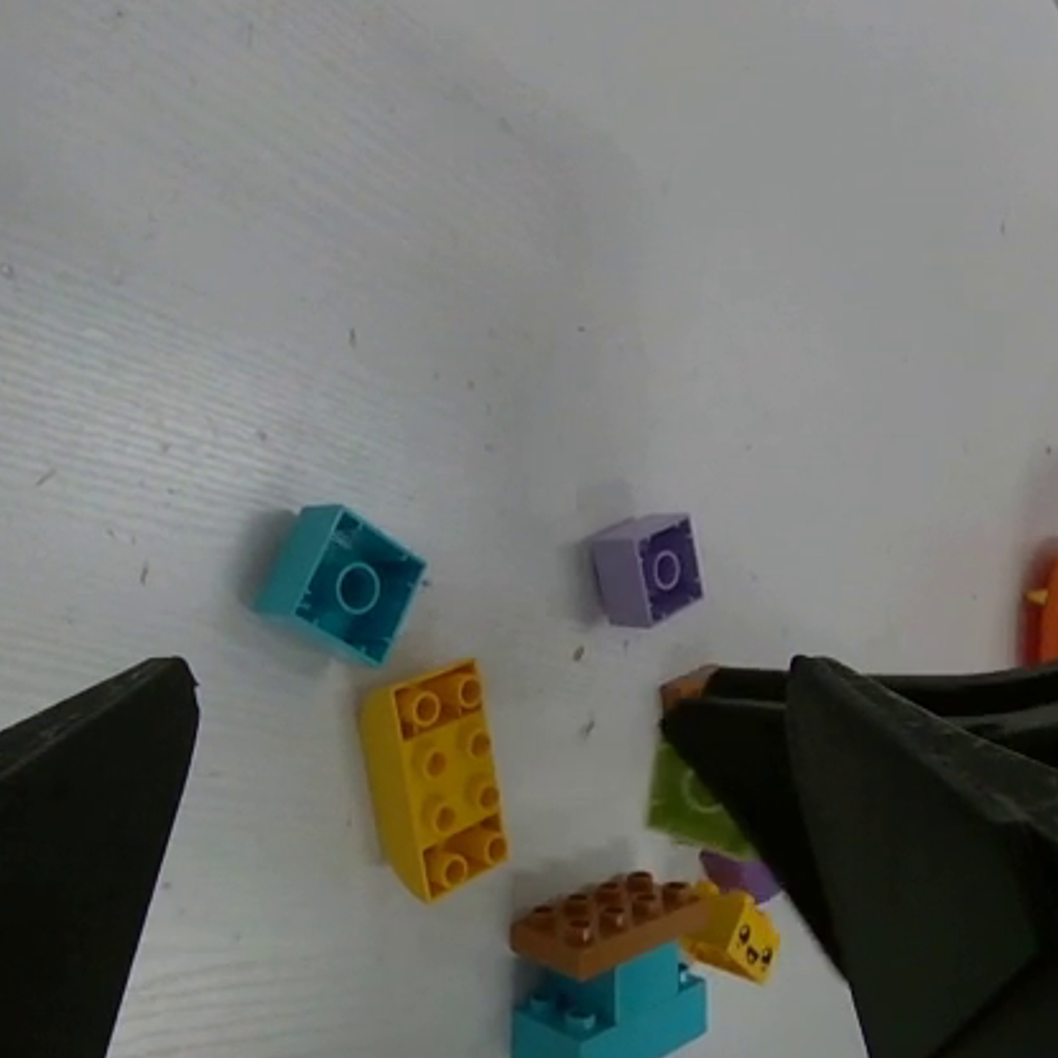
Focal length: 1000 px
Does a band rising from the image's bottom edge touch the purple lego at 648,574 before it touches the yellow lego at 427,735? No
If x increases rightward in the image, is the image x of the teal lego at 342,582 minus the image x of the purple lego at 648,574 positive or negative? Negative
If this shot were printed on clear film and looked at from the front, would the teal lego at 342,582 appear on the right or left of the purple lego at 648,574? Left
